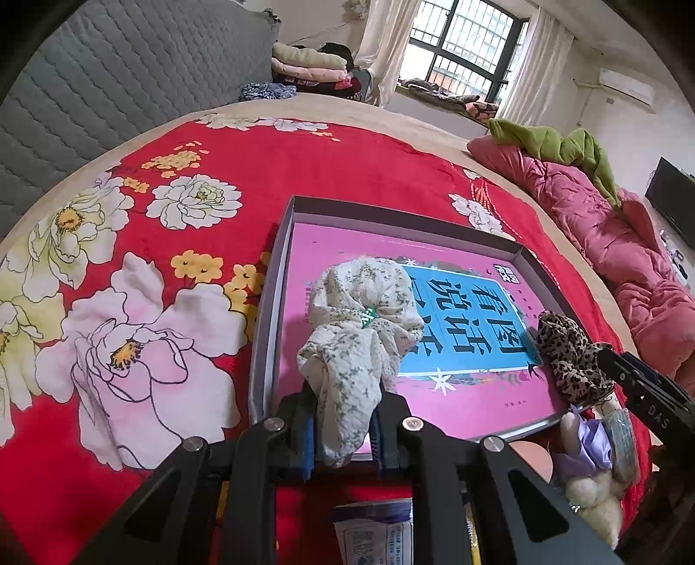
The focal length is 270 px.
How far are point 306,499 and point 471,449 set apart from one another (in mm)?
74

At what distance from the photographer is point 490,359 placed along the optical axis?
18.1cm

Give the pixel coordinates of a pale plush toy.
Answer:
(590,483)

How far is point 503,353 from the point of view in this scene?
18.8 cm

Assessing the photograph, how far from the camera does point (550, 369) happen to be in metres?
0.185

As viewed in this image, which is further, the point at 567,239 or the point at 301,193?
the point at 567,239

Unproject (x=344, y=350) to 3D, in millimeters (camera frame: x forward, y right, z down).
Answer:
(91, 0, 16)

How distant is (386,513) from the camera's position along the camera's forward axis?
0.085m

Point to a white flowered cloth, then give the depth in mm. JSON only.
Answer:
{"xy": [360, 322], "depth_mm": 109}

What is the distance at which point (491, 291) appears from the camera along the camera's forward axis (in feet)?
0.809

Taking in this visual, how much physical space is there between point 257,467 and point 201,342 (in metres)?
0.101

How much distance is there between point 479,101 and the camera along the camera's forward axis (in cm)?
195.1

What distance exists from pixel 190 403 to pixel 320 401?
2.82 inches

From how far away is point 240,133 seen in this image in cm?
38.4

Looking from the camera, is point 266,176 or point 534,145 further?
point 534,145

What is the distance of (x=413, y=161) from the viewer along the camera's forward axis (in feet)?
1.520

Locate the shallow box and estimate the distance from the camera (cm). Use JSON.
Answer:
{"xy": [278, 261], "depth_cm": 17.6}

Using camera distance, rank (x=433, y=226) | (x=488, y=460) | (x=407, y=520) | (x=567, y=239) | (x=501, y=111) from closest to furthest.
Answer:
(x=488, y=460) < (x=407, y=520) < (x=433, y=226) < (x=567, y=239) < (x=501, y=111)

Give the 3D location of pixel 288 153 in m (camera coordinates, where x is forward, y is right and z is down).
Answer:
(0.358, -0.086, -0.232)

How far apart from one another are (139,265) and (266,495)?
193 millimetres
